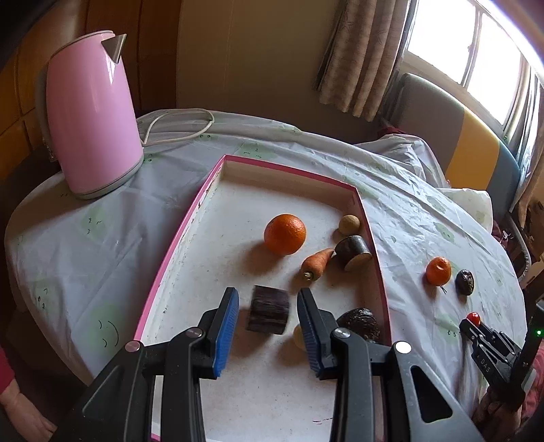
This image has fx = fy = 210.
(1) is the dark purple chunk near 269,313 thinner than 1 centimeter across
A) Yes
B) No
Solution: B
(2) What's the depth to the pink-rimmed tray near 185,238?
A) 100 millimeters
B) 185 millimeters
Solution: B
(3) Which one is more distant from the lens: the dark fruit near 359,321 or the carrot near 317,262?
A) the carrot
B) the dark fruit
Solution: A
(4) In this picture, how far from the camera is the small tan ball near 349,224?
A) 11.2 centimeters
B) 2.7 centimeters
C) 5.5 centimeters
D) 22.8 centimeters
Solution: D
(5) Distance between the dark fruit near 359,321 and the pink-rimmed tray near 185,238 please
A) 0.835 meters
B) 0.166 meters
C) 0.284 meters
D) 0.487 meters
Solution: B
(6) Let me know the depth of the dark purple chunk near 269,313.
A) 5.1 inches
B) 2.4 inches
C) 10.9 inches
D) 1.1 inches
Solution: A
